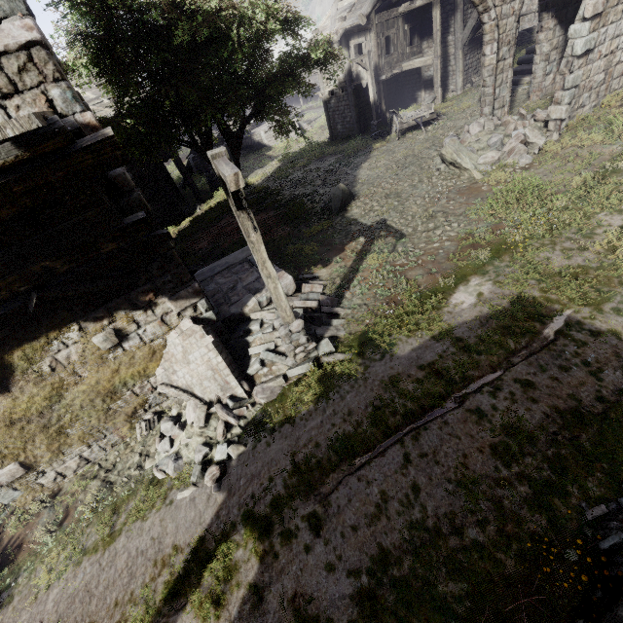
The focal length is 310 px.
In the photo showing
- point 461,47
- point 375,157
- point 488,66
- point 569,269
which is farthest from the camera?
point 461,47

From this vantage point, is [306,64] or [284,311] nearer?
[284,311]

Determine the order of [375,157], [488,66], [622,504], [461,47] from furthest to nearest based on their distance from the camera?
[461,47]
[375,157]
[488,66]
[622,504]

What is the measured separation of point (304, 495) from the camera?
207 inches

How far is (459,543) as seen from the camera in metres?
4.13

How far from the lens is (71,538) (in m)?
6.14

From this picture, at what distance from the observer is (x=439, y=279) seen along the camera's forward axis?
25.5 ft

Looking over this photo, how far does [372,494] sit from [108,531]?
16.8 feet

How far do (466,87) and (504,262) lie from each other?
66.3 ft

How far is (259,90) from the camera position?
1240 cm

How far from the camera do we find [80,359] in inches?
253

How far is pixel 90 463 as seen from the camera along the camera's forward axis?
7582 millimetres

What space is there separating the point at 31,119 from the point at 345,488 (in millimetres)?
6065

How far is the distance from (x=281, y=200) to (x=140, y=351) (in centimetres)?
1217

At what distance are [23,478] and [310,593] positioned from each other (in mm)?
6896

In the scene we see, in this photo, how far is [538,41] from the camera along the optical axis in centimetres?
1258

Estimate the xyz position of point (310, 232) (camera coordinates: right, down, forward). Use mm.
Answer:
(-58, -3132, 12297)

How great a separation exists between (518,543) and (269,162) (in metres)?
29.0

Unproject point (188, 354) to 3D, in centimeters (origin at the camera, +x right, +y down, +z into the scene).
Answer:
(-285, 100, 720)

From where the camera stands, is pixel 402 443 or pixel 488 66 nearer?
pixel 402 443

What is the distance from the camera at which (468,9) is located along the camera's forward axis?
62.1 ft

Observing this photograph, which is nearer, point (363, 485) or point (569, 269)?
point (363, 485)

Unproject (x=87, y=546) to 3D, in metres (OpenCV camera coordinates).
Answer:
(-4.27, 4.48, 5.93)
